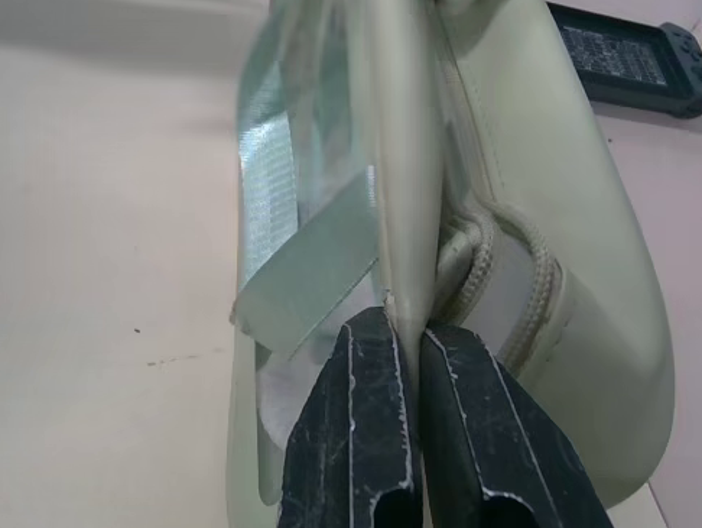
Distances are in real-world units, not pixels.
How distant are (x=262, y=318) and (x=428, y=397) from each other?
71 mm

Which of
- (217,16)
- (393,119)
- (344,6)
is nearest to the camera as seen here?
(393,119)

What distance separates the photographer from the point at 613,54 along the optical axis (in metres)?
0.45

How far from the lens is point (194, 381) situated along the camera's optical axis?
23.7 cm

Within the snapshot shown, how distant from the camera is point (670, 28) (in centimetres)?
48.6

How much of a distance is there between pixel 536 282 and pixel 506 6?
0.302ft

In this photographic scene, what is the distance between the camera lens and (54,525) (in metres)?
0.19

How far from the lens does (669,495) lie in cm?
26.6

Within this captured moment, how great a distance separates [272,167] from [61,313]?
0.11m

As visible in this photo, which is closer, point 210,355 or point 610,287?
point 610,287

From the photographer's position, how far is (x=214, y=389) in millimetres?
237

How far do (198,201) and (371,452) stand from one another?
0.810 feet

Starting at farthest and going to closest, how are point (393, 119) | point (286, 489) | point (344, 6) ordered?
1. point (344, 6)
2. point (393, 119)
3. point (286, 489)

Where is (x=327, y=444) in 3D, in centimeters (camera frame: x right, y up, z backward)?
(-0.3, -2.1, -6.5)

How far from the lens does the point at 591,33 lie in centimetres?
45.4

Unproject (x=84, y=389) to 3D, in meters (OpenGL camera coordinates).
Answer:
(-0.104, -0.049, -0.222)

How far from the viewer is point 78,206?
269 mm

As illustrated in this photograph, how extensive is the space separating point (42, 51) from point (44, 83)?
0.085ft

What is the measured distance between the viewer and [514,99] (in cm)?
14.6

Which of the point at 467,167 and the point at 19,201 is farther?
the point at 19,201

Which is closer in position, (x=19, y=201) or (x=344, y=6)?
(x=344, y=6)

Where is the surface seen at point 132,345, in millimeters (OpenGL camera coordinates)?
(-91, -34, -238)
